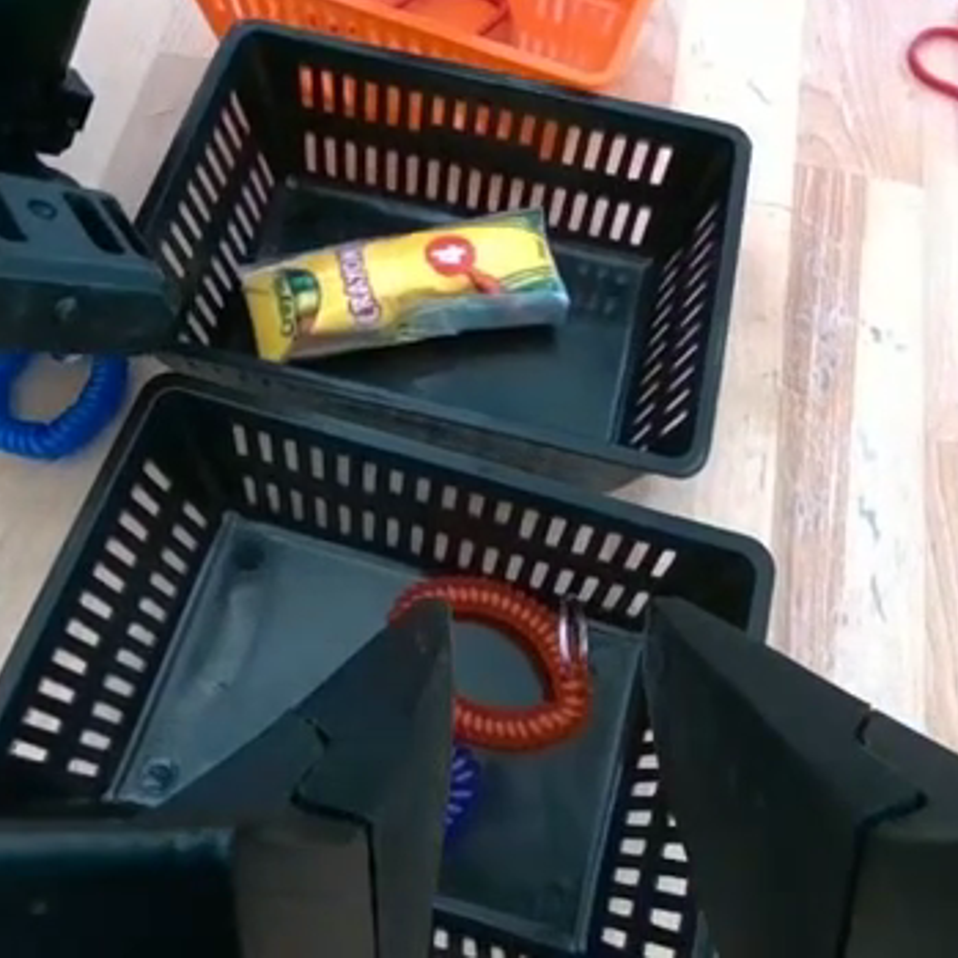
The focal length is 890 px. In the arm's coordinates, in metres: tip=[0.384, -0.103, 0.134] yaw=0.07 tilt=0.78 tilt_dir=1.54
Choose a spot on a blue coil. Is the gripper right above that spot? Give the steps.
Blue coil: pixel (39, 402)
Going straight down, the gripper lands at: (452, 762)
Offset right in the picture ~ -0.126 m
Offset up in the picture ~ 0.103 m
Picture right, in the arm's axes = (cos(yaw), sin(yaw)) = (cos(0.07), sin(0.07)) = (0.998, 0.070)
Picture up, in the arm's axes = (-sin(yaw), cos(yaw)) = (-0.070, 0.998)
Move = offset right * picture right + offset up * picture up = -0.126 * (0.998, 0.070) + 0.103 * (-0.070, 0.998) = (-0.133, 0.094) m
Goal = tip + move = (0.384, -0.103) + (-0.133, 0.094) = (0.251, -0.009) m
Distance to move = sqrt((-0.133)**2 + 0.094**2) = 0.163 m
Lined up (within 0.02 m)? 0.163 >= 0.02, so no
